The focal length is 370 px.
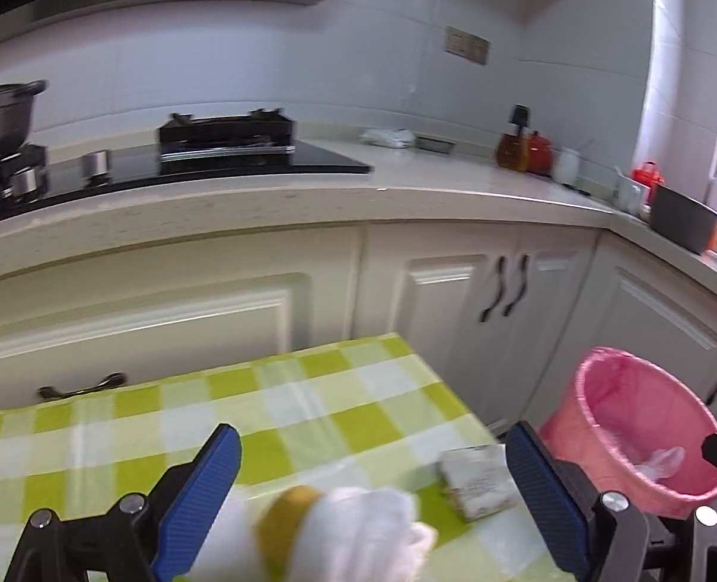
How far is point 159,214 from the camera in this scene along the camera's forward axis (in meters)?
0.288

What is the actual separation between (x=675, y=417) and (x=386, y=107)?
978mm

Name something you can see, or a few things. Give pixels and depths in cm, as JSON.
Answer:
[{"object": "green-and-white checked bench", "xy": [79, 451], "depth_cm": 25.5}, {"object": "crumpled white tissue wad", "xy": [363, 557], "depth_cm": 14.7}]

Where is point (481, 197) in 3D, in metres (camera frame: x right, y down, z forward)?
(0.159, -0.125, 0.449)

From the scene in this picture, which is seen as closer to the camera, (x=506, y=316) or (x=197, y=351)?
(x=197, y=351)

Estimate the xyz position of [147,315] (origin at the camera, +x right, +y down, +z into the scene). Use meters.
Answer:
(-0.231, 0.021, 0.353)

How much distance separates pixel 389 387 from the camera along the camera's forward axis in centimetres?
40.0

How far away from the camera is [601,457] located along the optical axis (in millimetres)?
246

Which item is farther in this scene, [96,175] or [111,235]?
[96,175]

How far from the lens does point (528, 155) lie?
870 mm

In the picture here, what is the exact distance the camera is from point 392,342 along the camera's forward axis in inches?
18.79

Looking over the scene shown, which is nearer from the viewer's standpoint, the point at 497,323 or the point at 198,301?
the point at 198,301

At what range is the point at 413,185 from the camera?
415 millimetres

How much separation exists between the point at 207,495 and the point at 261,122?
1.752 ft

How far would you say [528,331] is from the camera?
0.733m

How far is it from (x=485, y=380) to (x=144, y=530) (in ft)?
2.553

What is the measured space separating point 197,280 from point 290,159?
7.75 inches

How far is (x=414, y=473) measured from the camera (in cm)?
29.8
